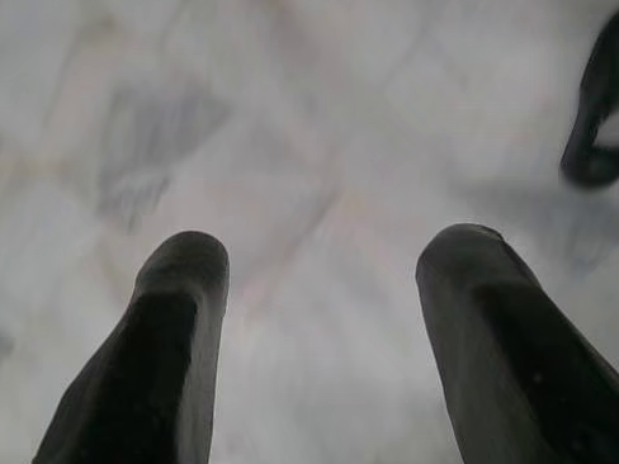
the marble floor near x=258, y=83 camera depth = 63.6 cm
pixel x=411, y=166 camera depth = 60.6 cm
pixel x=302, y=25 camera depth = 61.1 cm
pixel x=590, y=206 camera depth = 56.3 cm
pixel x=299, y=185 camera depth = 64.3 cm
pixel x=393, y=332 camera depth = 64.6 cm
